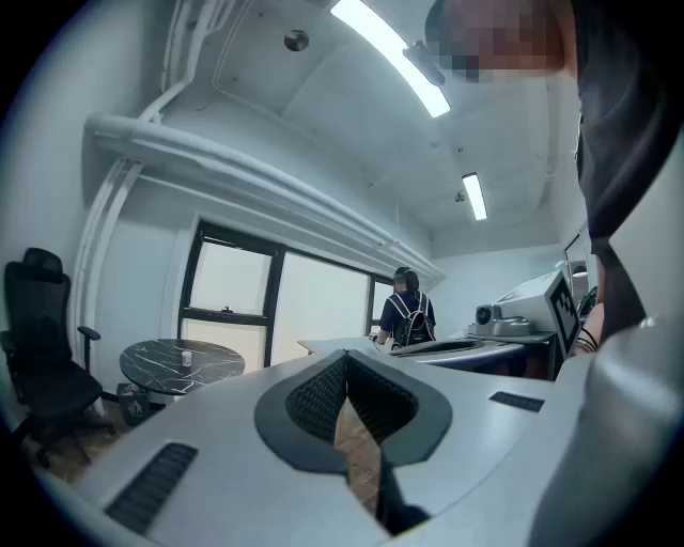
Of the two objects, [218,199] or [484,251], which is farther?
[484,251]

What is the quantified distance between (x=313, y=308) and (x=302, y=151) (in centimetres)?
195.4

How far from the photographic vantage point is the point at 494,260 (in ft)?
8.797

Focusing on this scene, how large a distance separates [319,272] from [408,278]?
1.201 m

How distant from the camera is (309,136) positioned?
1.653m

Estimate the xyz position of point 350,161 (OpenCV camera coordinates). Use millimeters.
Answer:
(98, -1628, 2095)

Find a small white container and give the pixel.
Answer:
(185, 356)

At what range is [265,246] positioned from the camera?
1682 millimetres

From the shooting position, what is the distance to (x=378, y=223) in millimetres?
2397

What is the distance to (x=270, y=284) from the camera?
169.6 centimetres

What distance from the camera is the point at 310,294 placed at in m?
2.067

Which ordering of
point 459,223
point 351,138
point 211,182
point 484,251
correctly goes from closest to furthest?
point 211,182 → point 351,138 → point 484,251 → point 459,223

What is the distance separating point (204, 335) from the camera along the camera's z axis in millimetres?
1248

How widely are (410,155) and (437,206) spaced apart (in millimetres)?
1416

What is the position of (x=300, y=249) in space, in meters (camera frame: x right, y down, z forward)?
(-0.529, -0.292, 1.966)

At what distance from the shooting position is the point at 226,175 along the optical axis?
0.936 meters

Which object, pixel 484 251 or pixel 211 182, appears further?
pixel 484 251

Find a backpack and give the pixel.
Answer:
(406,317)

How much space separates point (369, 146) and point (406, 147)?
515 mm
